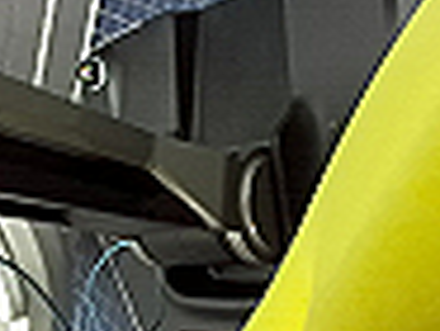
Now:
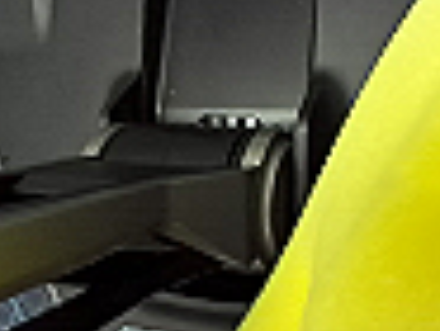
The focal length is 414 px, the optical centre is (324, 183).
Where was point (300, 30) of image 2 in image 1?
[286, 77]
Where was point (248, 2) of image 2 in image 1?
[248, 65]
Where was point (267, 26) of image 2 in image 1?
[262, 79]
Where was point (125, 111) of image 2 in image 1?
hidden
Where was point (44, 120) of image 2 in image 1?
hidden
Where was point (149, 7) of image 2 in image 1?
[180, 85]
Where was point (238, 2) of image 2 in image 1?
[242, 67]
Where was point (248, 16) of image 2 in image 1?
[249, 75]
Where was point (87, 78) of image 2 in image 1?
hidden
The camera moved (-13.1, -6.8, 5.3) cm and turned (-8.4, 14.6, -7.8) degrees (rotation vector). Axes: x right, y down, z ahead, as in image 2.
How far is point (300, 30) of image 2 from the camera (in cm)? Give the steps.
Same point in image 1: (286, 77)
Lens distortion: small
With the camera's turn undone = (286, 77) rotated by (8.4, -14.6, 7.8) degrees = (191, -11)
Parallax in x = 191 - 300 = -109 px
Pixels from centre = 191 - 324 = -133 px
Depth = (focal length * move right - pixels from centre * move ahead) / parallax = (414 * (-13.1) - (-133) * 5.3) / (-109) = (-5423.4 - (-704.9)) / (-109) = -4718.5 / (-109) = 43.3 cm
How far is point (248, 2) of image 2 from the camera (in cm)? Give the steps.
Same point in image 1: (248, 65)
Lens distortion: small
With the camera's turn undone = (248, 65) rotated by (8.4, -14.6, 7.8) degrees = (147, -36)
Parallax in x = 147 - 248 = -101 px
Pixels from centre = 147 - 324 = -177 px
Depth = (focal length * move right - pixels from centre * move ahead) / parallax = (414 * (-13.1) - (-177) * 5.3) / (-101) = (-5423.4 - (-938.1)) / (-101) = -4485.3 / (-101) = 44.4 cm
